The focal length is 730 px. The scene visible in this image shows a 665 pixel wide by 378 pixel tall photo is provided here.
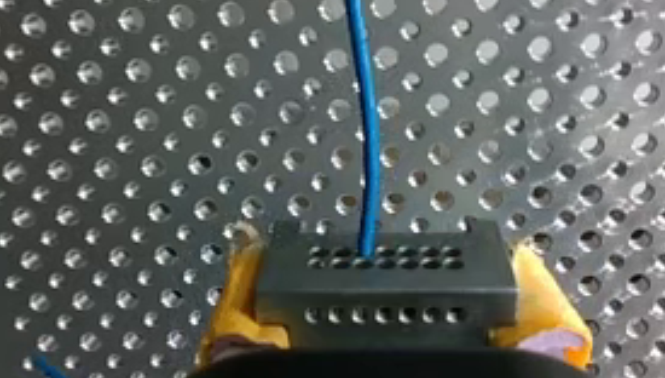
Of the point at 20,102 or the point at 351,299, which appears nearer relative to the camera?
the point at 351,299

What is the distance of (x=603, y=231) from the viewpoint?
29.6 centimetres

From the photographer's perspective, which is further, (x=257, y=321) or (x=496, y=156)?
(x=496, y=156)

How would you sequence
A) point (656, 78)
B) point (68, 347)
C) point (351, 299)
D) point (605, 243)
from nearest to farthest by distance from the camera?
point (351, 299)
point (656, 78)
point (605, 243)
point (68, 347)

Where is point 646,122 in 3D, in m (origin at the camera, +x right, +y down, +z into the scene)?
(0.124, -0.026, 0.281)

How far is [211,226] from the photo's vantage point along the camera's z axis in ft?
1.03

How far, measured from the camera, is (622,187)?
0.950 feet

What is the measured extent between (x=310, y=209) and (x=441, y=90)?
0.07 meters

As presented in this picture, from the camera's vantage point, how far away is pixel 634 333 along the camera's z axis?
31.0 centimetres

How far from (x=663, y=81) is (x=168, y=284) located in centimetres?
22.2

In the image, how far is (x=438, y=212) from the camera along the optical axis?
301mm

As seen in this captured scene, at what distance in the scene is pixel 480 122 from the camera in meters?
0.29

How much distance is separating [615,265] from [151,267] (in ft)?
0.65

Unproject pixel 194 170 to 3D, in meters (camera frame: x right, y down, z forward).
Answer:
(-0.058, -0.008, 0.309)

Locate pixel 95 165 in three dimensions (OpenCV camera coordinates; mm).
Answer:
(-99, -10, 313)

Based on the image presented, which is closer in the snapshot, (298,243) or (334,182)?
(298,243)

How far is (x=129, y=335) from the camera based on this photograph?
337mm

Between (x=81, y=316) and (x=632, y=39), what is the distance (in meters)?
0.26

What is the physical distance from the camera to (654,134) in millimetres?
282

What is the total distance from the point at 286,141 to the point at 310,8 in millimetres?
54

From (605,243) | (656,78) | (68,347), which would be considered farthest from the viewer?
(68,347)

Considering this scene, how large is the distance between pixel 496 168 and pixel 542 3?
6.7cm

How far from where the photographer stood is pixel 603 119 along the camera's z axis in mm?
283
